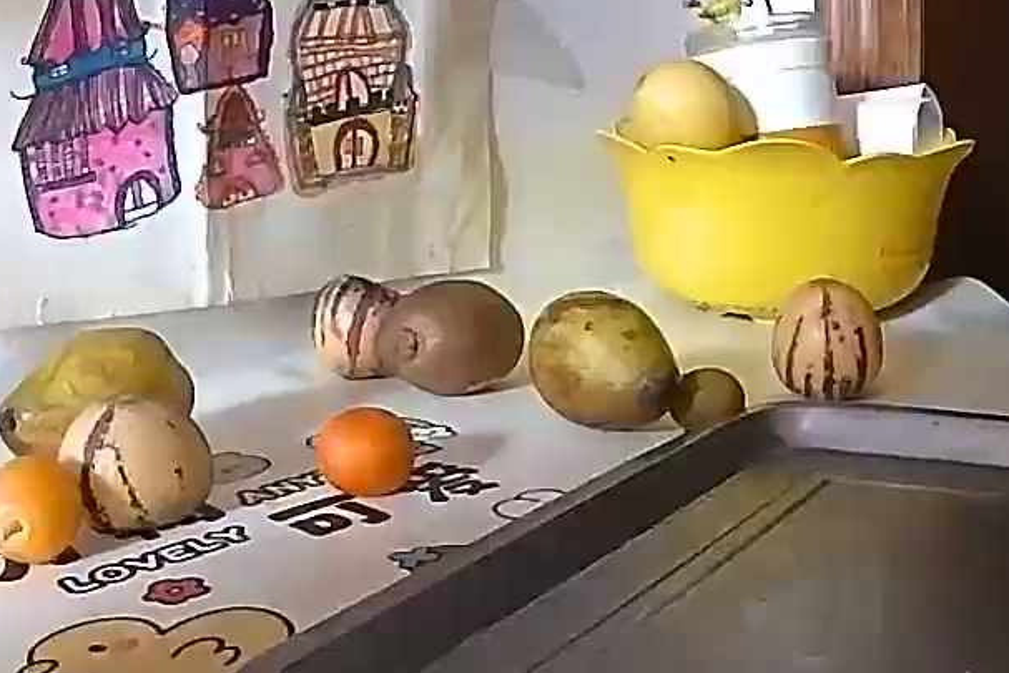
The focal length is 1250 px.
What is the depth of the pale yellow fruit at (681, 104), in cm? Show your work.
Physical span ≈ 6.1 cm
Opposite edges: (629, 104), (747, 104)
Span in pixels = 747 − 629 = 118 px
Depth = focal length × physical span ÷ span in pixels = 1250 × 6.1 ÷ 118 = 64.6 cm
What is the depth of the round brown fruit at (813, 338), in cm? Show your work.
Physical span ≈ 4.7 cm
Opposite edges: (773, 338), (883, 338)
Span in pixels = 883 − 773 = 110 px
Depth = focal length × physical span ÷ span in pixels = 1250 × 4.7 ÷ 110 = 53.4 cm
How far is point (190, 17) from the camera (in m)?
0.526
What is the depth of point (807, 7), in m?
0.746
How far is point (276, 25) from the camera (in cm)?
56.4
